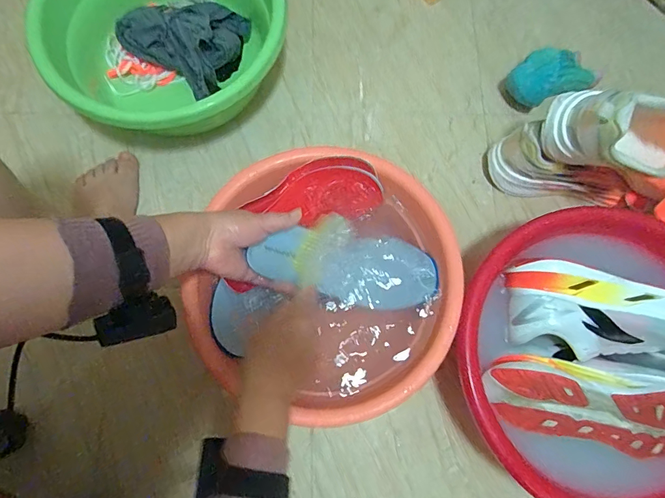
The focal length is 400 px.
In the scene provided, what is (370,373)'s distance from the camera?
1.683 feet

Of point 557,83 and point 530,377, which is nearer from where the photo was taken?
point 530,377

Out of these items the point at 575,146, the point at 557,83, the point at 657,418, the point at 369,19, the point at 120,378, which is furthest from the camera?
the point at 369,19

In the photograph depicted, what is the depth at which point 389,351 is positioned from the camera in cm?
51.5

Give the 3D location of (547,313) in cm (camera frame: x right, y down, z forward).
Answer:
(25.7, 7.7, 48.2)

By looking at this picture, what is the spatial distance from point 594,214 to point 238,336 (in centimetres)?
48.0

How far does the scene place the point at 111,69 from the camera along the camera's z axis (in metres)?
0.689

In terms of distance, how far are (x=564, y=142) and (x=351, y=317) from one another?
1.174ft

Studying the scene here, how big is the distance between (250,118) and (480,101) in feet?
1.289

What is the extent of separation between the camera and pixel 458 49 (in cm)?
72.4

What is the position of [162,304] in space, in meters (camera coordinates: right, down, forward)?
(-0.170, 0.055, 0.403)

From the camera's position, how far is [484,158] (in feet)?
2.191

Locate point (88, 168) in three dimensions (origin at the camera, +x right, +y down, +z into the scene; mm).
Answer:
(-409, -135, 676)

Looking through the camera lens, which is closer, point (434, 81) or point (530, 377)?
point (530, 377)

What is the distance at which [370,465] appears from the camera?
1.866 feet

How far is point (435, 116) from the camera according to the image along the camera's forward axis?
26.90 inches

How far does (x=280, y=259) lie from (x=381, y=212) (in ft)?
0.509

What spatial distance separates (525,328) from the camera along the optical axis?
0.491 m

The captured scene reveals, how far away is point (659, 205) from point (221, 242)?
569 millimetres

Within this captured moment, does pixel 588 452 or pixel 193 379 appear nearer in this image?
pixel 588 452

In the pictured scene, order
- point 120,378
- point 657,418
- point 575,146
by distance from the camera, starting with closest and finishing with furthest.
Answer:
1. point 657,418
2. point 575,146
3. point 120,378

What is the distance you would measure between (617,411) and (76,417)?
0.686 meters

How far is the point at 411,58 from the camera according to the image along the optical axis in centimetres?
71.9
